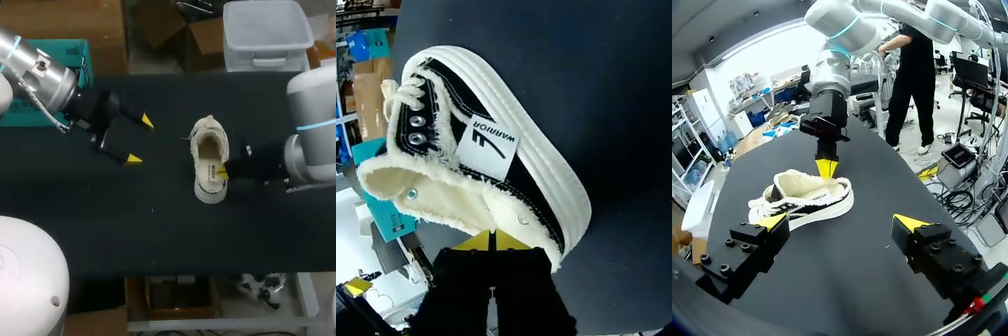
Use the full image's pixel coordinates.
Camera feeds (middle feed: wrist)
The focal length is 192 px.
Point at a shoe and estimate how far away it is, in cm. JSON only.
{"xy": [477, 155], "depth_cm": 11.8}
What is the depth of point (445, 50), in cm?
16.5
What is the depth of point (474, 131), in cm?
12.3
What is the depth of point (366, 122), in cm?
81.0
